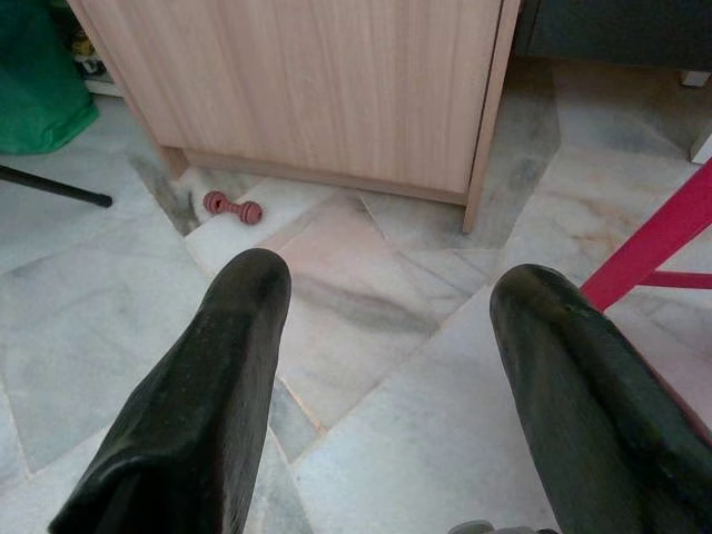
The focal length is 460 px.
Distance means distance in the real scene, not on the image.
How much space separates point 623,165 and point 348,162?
0.523 meters

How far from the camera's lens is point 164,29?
23.60 inches

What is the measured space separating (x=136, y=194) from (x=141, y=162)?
0.089 metres

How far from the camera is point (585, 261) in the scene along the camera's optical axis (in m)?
0.714

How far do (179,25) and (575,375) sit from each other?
66.9 cm

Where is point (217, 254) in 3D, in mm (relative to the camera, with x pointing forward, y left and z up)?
(768, 243, 18)

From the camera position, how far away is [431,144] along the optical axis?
24.64 inches

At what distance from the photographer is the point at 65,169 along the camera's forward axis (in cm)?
92.2

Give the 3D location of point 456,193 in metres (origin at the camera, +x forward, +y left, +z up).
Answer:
(0.689, -0.146, 0.109)

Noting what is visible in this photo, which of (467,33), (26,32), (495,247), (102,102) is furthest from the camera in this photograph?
(102,102)

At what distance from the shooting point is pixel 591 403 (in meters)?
0.065

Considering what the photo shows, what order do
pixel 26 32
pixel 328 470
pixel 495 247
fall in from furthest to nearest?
pixel 26 32
pixel 495 247
pixel 328 470

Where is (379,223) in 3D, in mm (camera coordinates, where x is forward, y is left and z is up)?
(786, -33, 72)

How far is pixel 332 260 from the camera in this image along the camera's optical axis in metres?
0.744

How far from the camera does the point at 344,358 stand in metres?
0.644

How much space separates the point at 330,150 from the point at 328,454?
433 millimetres

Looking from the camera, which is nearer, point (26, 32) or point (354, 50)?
point (354, 50)

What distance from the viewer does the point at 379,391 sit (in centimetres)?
61.4

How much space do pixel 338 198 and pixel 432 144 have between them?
0.248m

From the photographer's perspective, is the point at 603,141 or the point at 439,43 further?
the point at 603,141

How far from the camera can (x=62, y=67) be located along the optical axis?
936 mm

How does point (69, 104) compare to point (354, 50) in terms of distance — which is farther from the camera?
point (69, 104)

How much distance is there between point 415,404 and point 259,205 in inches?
17.84
